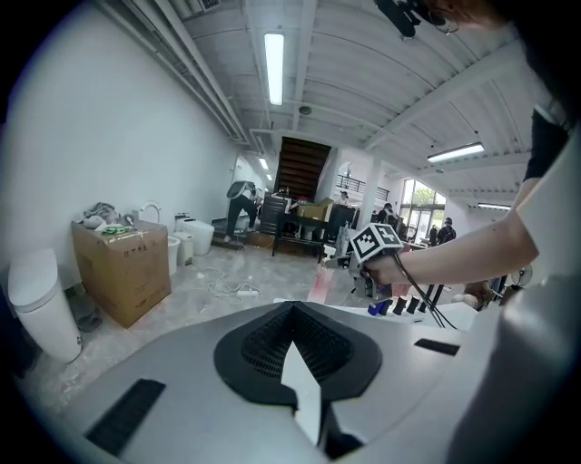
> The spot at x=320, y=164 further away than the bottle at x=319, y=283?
yes
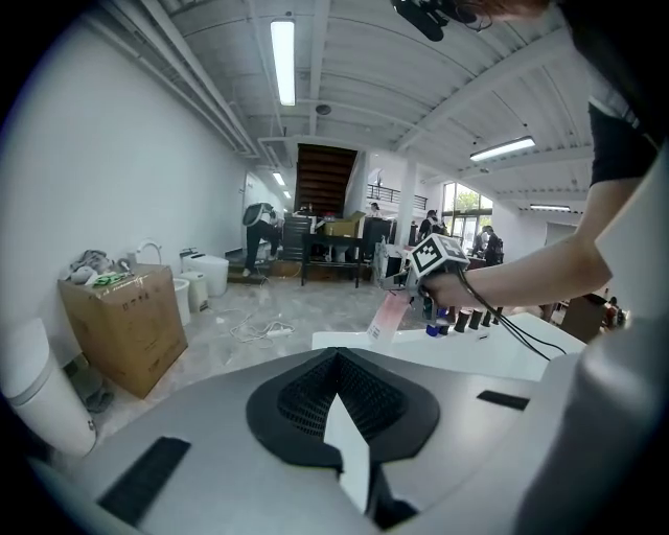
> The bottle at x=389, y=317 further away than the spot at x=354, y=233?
no
